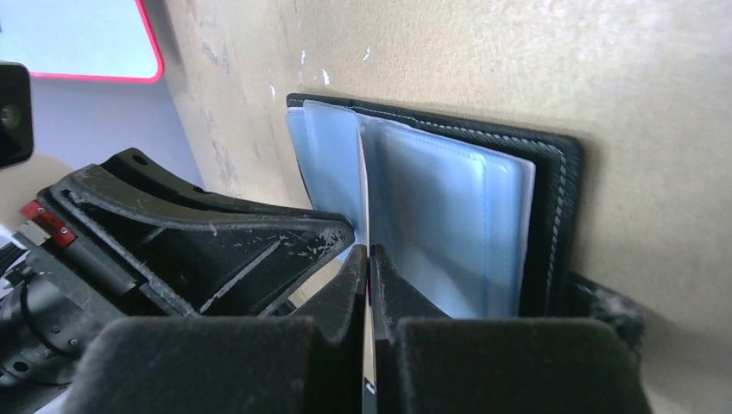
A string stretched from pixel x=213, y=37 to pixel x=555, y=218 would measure 12 inches.
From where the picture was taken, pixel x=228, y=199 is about 8 inches away.
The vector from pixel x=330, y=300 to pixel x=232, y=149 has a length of 13 inches.
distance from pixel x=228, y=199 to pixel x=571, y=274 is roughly 6 inches
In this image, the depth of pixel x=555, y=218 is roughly 4 inches.
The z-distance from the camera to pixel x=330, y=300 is 3 inches.
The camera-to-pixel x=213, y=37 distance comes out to 11 inches.
